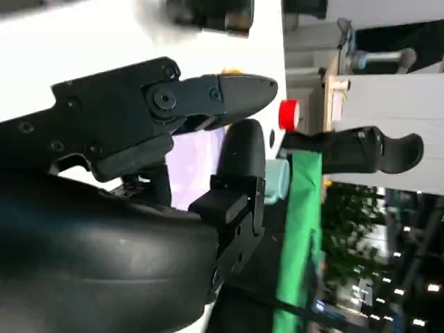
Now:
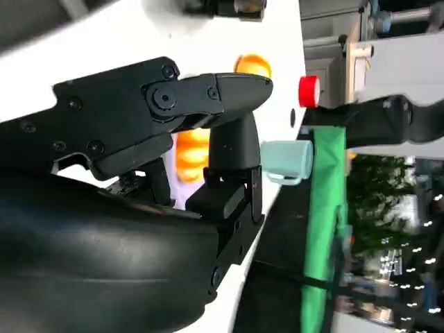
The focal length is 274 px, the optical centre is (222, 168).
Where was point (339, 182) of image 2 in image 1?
[314, 206]
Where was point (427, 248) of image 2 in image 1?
[396, 278]
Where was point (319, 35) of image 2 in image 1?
[300, 66]
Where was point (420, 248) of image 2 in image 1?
[390, 279]
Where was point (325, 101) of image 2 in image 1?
[303, 128]
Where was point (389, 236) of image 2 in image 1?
[361, 265]
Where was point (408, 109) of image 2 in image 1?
[380, 141]
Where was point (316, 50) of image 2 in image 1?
[297, 80]
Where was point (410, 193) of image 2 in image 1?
[381, 223]
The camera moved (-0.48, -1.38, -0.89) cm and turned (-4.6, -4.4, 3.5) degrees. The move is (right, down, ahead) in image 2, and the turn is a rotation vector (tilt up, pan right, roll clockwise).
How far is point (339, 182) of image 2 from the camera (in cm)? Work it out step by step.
In image 1: (314, 206)
Lens distortion: small
Corrected for the turn = (314, 206) rotated by (4.6, 4.4, -3.5) degrees = (339, 178)
Shift in y = 178 - 182 = -4 px, too small to triangulate
Depth ~ 109.0 cm
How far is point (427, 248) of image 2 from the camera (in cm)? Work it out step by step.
In image 1: (396, 278)
Lens distortion: small
Corrected for the turn = (396, 278) rotated by (4.6, 4.4, -3.5) degrees = (428, 247)
Shift in x = 428 - 427 = 1 px, too small to triangulate
Depth ~ 421.3 cm
